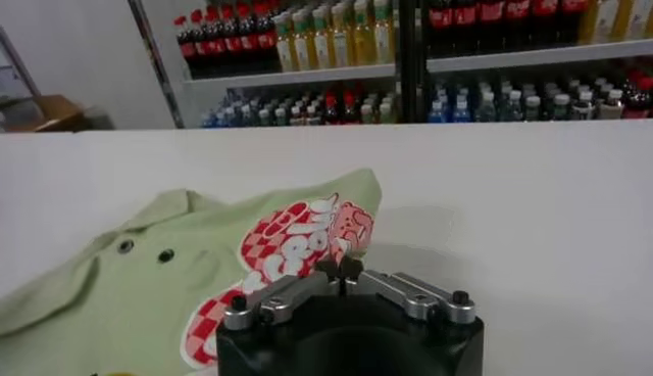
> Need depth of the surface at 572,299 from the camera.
Roughly 23.5 centimeters.
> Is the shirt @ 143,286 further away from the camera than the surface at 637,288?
Yep.
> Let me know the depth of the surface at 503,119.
Roughly 112.2 centimeters.
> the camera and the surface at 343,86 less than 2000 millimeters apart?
Yep.
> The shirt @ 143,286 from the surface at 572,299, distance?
Roughly 34.8 centimeters.
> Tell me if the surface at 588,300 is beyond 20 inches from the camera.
Nope.
